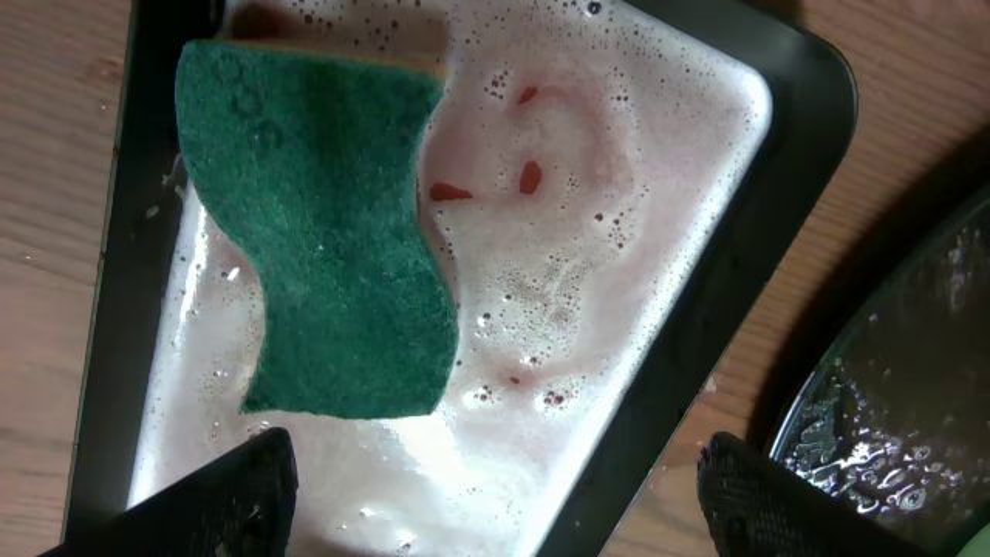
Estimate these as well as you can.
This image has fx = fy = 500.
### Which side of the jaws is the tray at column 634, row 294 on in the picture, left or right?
Right.

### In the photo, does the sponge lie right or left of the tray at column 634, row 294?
Left.

